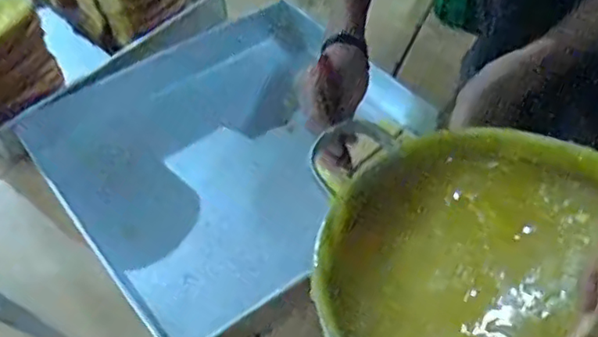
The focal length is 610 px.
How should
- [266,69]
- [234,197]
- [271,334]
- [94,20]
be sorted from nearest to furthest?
[271,334] < [234,197] < [266,69] < [94,20]

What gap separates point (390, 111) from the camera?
32.57 inches

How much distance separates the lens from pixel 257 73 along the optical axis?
33.57 inches

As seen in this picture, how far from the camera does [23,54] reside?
0.85m

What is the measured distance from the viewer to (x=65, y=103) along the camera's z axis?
0.82 meters

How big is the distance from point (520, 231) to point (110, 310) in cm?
43.1

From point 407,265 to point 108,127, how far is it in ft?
1.68

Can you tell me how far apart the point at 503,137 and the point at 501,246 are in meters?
0.11

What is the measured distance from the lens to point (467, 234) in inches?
19.89

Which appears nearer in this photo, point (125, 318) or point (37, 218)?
point (125, 318)

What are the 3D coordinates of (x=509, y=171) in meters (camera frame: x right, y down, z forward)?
(0.189, 0.003, 0.540)

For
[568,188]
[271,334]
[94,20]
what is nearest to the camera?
[568,188]

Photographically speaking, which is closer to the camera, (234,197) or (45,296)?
(45,296)

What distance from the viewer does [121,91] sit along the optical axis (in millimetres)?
841

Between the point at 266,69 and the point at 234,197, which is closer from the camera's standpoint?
the point at 234,197

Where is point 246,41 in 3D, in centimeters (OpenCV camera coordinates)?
(-7.3, -17.6, 85.5)

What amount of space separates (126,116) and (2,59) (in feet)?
0.58

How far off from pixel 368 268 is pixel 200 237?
0.29 meters

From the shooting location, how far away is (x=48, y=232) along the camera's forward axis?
744 millimetres

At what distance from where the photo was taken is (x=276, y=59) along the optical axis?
864 mm

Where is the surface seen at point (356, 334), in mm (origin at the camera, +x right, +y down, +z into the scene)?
(42, 121, 445)

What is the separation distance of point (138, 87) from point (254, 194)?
23.2 centimetres

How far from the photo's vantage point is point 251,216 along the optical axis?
74.7 cm
